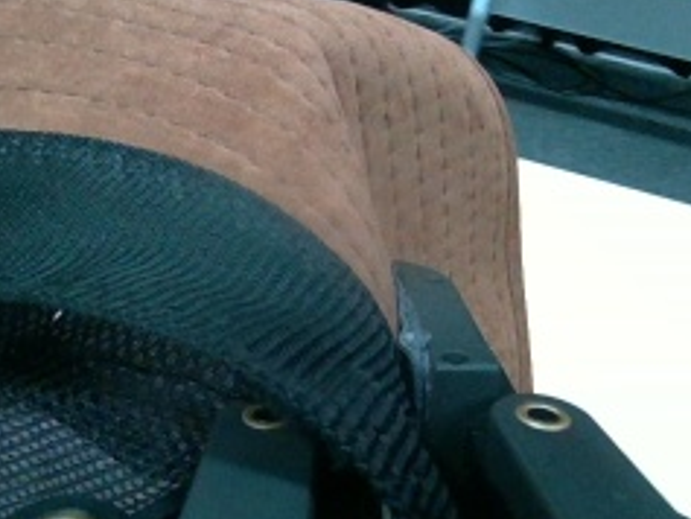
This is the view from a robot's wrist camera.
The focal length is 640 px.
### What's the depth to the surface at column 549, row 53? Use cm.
Roughly 204.7 cm.

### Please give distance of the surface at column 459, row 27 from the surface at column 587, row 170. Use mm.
Somewhere around 631 mm.

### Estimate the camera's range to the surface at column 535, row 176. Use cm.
Around 47.3 cm.

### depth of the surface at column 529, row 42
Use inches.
Its depth is about 79.6 in.

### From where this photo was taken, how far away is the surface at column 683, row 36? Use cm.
Roughly 153.0 cm from the viewpoint.

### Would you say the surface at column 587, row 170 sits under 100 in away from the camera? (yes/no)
Yes.

